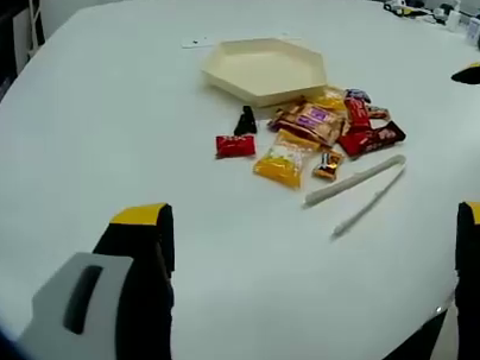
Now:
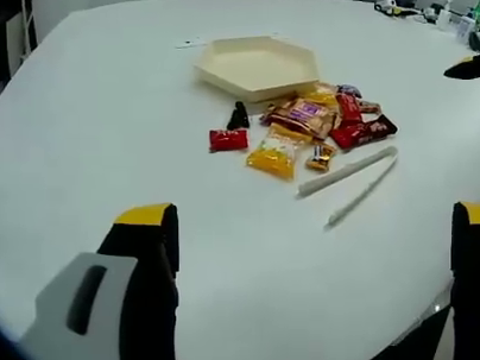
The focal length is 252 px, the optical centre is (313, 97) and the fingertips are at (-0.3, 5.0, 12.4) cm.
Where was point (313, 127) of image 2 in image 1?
[321, 134]
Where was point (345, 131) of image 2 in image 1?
[353, 138]
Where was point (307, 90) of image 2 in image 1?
[315, 95]
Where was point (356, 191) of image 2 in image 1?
[363, 200]
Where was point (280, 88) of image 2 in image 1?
[289, 93]
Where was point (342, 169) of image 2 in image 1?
[350, 178]
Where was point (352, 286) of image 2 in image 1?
[356, 295]
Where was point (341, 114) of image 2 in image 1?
[350, 120]
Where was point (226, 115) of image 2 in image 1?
[233, 120]
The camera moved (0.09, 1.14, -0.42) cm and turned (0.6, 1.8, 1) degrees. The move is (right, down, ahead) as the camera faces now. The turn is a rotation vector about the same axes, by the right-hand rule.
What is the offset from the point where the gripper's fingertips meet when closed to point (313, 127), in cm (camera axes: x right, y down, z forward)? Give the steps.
Match in image 1: (321, 134)
Lens distortion: small
With the camera's turn undone = (321, 134) rotated by (-0.6, -1.8, -1) degrees = (314, 137)
Parallax in y = 137 - 127 = 10 px
Pixels from centre = 137 - 97 = 40 px
Depth = (focal length × move down - pixels from centre × move ahead) / parallax = (252 × 1.14 - 40 × (-0.42)) / 10 = (287.28 - (-16.8)) / 10 = 304.08 / 10 = 30.4 cm
Right of the camera = (x - centre x) × depth / focal length = (313 - 313) × 30.4 / 252 = 0.0 cm
Down from the camera = (y - centre y) × depth / focal length = (127 - 97) × 30.4 / 252 = 3.6 cm
From the fingertips = (right, down, depth) - fingertips = (0.0, 3.6, 30.4) - (-0.3, 5.0, 12.4) = (0.3, -1.4, 18.0) cm
Would the fingertips close on that exact spot? no
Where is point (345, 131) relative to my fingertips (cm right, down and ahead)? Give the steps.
Match in image 1: (353, 138)
Lens distortion: small
With the camera's turn undone = (353, 138) rotated by (-0.6, -1.8, -1) degrees = (346, 140)
Parallax in y = 140 - 131 = 9 px, too small to triangulate
Depth by eye ≈ 32.6 cm
Right of the camera = (x - centre x) × depth / focal length = (345 - 313) × 32.6 / 252 = 4.1 cm
Down from the camera = (y - centre y) × depth / focal length = (131 - 97) × 32.6 / 252 = 4.4 cm
From the fingertips = (right, down, depth) - fingertips = (4.1, 4.4, 32.6) - (-0.3, 5.0, 12.4) = (4.4, -0.6, 20.2) cm
Would the fingertips close on that exact spot? no
